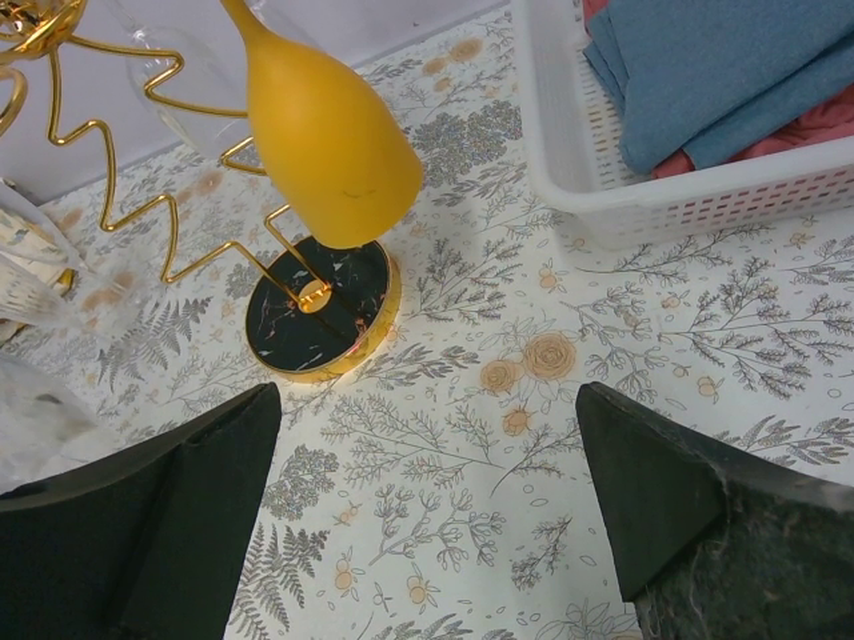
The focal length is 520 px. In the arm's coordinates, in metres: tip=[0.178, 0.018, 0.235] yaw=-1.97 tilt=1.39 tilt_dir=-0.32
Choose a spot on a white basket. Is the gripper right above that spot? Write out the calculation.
White basket: pixel (562, 167)
Spot straight below the gripper: (561, 515)
Offset right in the picture ~ 0.038 m
Offset up in the picture ~ 0.226 m
Picture right, in the arm's axes = (cos(yaw), sin(yaw)) = (cos(-1.97), sin(-1.97)) = (-0.389, -0.921)
Picture up, in the arm's axes = (-sin(yaw), cos(yaw)) = (0.921, -0.389)
Move = offset right * picture right + offset up * picture up = 0.038 * (-0.389, -0.921) + 0.226 * (0.921, -0.389) = (0.193, -0.123) m
Target = tip + move = (0.178, 0.018) + (0.193, -0.123) = (0.371, -0.105) m
Length of the move = sqrt(0.193**2 + (-0.123)**2) = 0.229 m
Lined up (within 0.02 m)? 0.229 >= 0.02, so no
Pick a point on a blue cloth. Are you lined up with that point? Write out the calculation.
Blue cloth: pixel (722, 72)
Spot straight below the gripper: (561, 515)
Offset right in the picture ~ 0.146 m
Offset up in the picture ~ 0.246 m
Picture right, in the arm's axes = (cos(yaw), sin(yaw)) = (cos(-1.97), sin(-1.97)) = (-0.389, -0.921)
Picture up, in the arm's axes = (-sin(yaw), cos(yaw)) = (0.921, -0.389)
Move = offset right * picture right + offset up * picture up = 0.146 * (-0.389, -0.921) + 0.246 * (0.921, -0.389) = (0.170, -0.230) m
Target = tip + move = (0.178, 0.018) + (0.170, -0.230) = (0.348, -0.212) m
Length of the move = sqrt(0.170**2 + (-0.230)**2) = 0.286 m
Lined up (within 0.02 m)? 0.286 >= 0.02, so no
